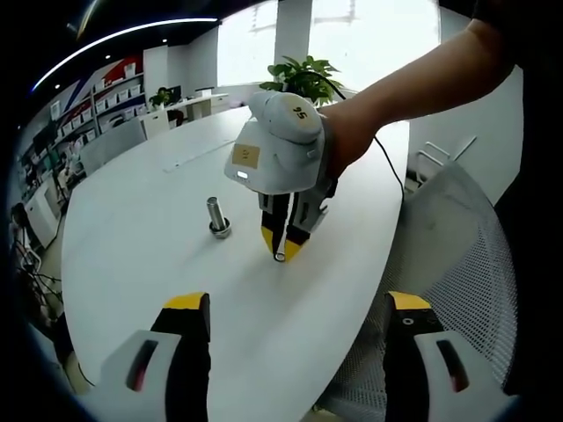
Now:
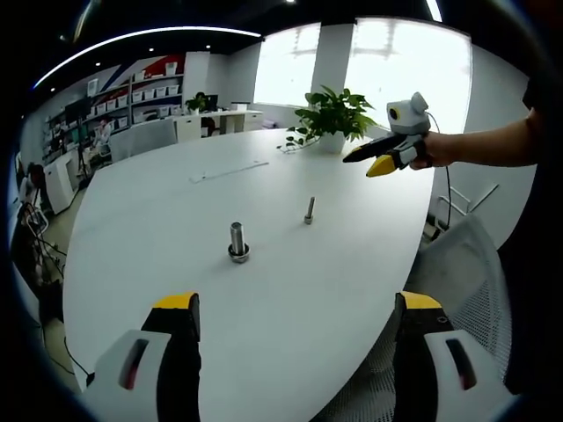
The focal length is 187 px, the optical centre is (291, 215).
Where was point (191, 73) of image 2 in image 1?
[151, 70]
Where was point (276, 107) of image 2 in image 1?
[241, 87]
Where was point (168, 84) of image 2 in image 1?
[129, 86]
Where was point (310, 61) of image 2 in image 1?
[270, 37]
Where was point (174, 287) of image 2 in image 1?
[163, 276]
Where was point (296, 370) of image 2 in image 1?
[297, 337]
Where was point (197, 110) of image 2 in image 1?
[162, 104]
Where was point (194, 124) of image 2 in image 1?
[161, 119]
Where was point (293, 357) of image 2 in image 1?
[291, 324]
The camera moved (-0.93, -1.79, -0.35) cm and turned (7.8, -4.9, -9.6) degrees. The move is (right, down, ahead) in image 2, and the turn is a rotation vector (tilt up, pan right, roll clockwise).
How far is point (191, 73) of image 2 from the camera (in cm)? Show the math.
In image 1: (151, 70)
Lens distortion: too large to triangulate
Estimated depth ≈ 310.8 cm
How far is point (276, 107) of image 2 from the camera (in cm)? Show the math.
In image 1: (241, 87)
Lens distortion: too large to triangulate
Estimated depth ≈ 314.9 cm
